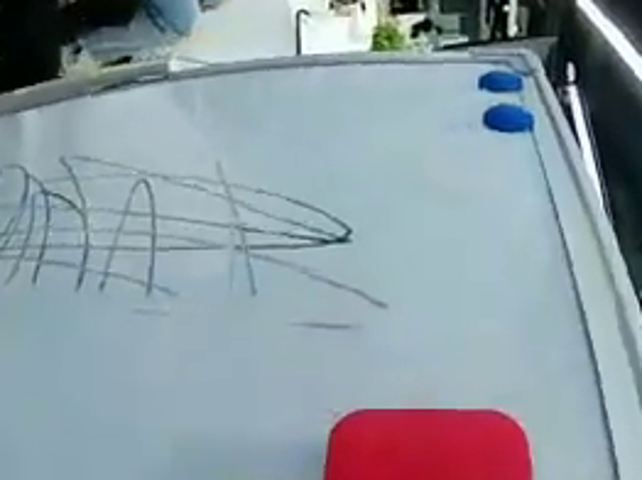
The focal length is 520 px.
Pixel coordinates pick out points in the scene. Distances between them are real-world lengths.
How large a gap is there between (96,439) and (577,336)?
0.532ft

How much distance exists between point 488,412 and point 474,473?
1.9cm

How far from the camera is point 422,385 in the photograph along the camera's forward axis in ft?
0.487

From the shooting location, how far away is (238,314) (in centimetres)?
18.4

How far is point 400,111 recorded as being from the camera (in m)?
0.289

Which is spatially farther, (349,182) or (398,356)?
(349,182)

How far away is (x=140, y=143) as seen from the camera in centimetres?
31.2

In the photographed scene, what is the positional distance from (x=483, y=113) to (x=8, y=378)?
0.880 feet

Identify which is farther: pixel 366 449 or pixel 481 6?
pixel 481 6

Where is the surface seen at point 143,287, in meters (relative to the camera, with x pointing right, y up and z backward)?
(-0.074, -0.018, -0.204)

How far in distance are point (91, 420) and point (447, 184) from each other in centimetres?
17.3

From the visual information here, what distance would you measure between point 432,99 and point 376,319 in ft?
0.567

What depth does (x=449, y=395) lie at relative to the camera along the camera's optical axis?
144 millimetres

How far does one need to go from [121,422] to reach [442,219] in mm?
144

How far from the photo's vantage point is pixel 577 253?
17.6cm

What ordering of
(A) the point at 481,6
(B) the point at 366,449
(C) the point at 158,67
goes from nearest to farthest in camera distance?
(B) the point at 366,449
(C) the point at 158,67
(A) the point at 481,6

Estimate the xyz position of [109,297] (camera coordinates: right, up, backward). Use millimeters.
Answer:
(-89, -22, -203)

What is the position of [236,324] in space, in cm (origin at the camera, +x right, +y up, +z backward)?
(-3.0, -2.9, -18.1)

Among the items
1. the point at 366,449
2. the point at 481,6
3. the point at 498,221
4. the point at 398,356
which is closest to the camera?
the point at 366,449

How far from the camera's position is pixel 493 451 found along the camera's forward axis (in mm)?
112

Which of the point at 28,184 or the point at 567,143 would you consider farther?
the point at 28,184

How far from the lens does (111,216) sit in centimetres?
25.0

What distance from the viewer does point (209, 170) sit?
0.268m
